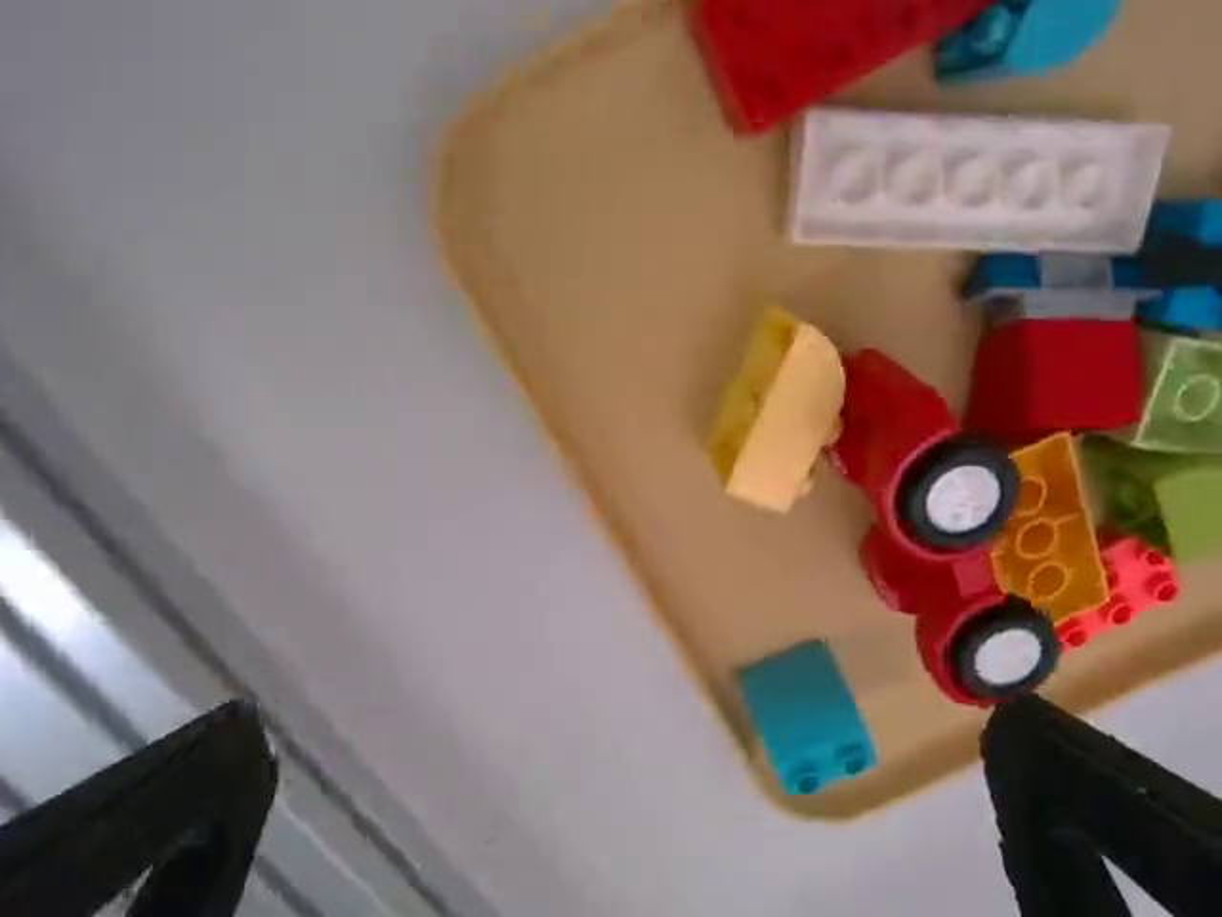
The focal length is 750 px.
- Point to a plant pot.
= Plant pot not visible
